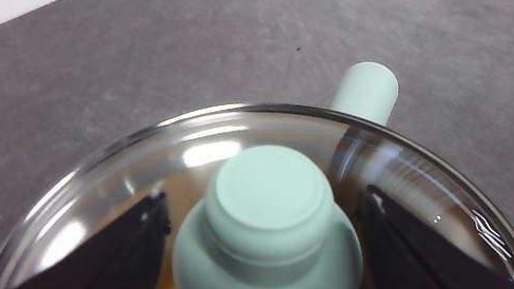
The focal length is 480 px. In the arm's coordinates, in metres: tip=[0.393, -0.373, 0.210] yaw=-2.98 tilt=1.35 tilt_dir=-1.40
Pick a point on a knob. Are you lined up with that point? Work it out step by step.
Knob: pixel (268, 250)
Spot straight below the gripper: (268, 203)
Gap right in the picture ≈ 0.000 m
Gap up in the picture ≈ -0.027 m
Picture right, in the arm's axes = (cos(yaw), sin(yaw)) = (cos(-2.98), sin(-2.98)) = (-0.987, -0.161)
Picture up, in the arm's axes = (-sin(yaw), cos(yaw)) = (0.161, -0.987)
Move = gap right × picture right + gap up × picture up = 0.000 × (-0.987, -0.161) + (-0.027) × (0.161, -0.987) = (-0.004, 0.027) m
New position = tip + move = (0.393, -0.373) + (-0.004, 0.027) = (0.389, -0.346) m
Length of the move = √((-0.004)² + 0.027²) = 0.027 m
Lined up (within 0.02 m)? 0.027 ≥ 0.02, so no
